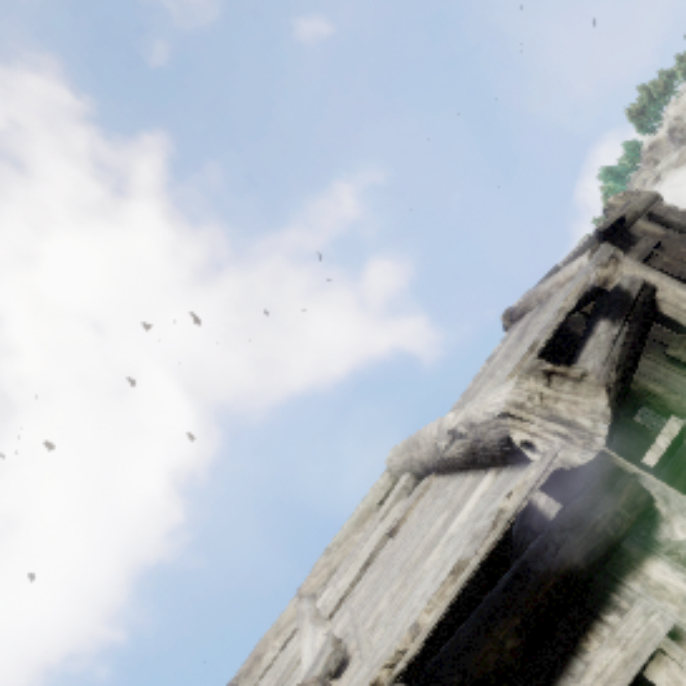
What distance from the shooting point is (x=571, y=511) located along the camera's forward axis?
4360mm

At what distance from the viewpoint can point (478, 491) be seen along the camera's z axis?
491cm

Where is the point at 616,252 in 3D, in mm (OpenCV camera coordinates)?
(2742, -866, 7896)

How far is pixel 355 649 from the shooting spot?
5087 millimetres

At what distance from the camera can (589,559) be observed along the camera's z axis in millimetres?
4194

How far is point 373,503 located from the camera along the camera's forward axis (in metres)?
9.81

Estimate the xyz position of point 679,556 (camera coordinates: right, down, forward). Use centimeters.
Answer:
(185, 117, 407)

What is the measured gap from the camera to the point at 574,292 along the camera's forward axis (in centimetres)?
740

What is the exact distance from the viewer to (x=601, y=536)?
166 inches

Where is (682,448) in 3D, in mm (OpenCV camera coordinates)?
(2979, 923, 6641)

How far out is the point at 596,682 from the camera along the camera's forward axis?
12.7ft

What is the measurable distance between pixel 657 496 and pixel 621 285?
361cm

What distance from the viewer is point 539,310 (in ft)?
29.1
